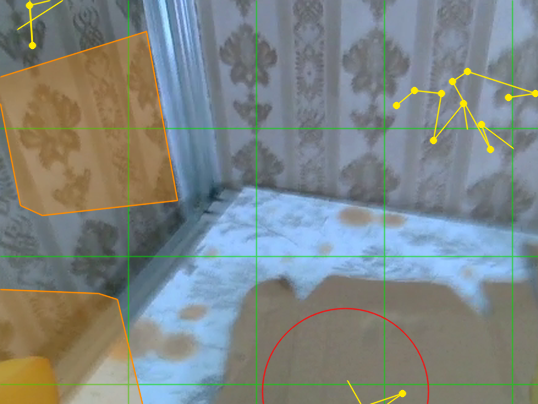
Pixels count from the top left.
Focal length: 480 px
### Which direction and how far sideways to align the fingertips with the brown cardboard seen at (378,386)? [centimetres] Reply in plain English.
7 cm to the right or so.

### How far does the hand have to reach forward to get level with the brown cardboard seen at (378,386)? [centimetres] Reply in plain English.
Around 19 cm forward.

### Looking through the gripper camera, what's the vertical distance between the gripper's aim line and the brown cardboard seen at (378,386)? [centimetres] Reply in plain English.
21 cm down.

